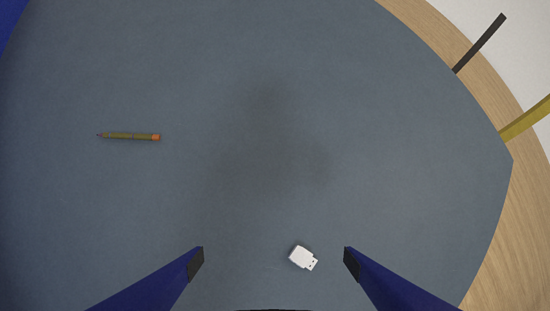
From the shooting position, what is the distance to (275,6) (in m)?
0.417

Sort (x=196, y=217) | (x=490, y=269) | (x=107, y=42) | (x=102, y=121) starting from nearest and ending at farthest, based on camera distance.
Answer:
1. (x=196, y=217)
2. (x=102, y=121)
3. (x=107, y=42)
4. (x=490, y=269)

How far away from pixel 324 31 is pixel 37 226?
609mm

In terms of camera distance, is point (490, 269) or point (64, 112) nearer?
point (64, 112)

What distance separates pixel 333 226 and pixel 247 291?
0.124 m

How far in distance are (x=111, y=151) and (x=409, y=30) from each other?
744 millimetres

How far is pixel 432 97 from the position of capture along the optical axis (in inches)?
14.98

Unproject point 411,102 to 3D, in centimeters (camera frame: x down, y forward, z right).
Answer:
(-9.9, 35.8, 25.6)

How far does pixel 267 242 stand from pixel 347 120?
0.203m

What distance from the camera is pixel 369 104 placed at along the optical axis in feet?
1.098

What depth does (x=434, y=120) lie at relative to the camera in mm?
353

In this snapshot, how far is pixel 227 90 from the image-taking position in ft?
0.999

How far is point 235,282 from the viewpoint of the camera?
0.688ft

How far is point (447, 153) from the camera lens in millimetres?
326

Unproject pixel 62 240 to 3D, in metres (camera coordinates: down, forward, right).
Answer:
(0.111, 0.183, -0.278)

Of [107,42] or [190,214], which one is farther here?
[107,42]

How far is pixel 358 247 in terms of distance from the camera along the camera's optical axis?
24.3cm
